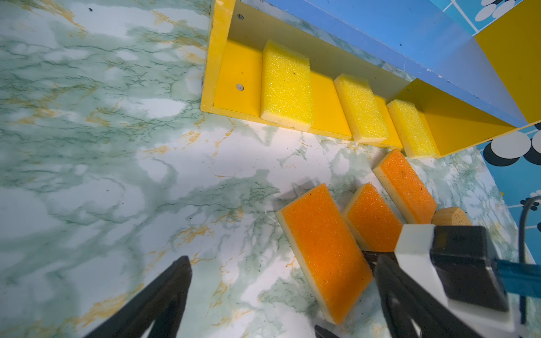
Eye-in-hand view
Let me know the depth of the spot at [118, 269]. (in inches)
5.7 inches

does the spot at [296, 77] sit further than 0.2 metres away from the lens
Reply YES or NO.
YES

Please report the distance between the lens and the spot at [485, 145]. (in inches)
24.6 inches

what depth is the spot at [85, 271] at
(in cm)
13.8 centimetres

